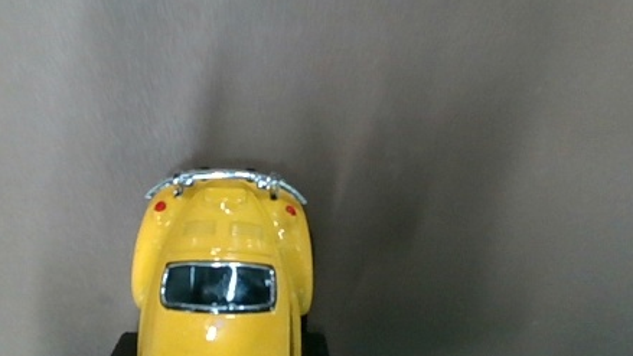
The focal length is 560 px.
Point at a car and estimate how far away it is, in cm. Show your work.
Location: (221, 273)
Edge pixels: (139, 330), (300, 330)
Span in the image = 300 - 139 = 161 px
True span ≈ 3.8 cm
Distance = focal length × true span / span in the image = 560 × 3.8 / 161 = 13.2 cm
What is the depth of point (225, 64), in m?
0.153
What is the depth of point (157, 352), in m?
0.126
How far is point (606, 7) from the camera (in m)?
0.153
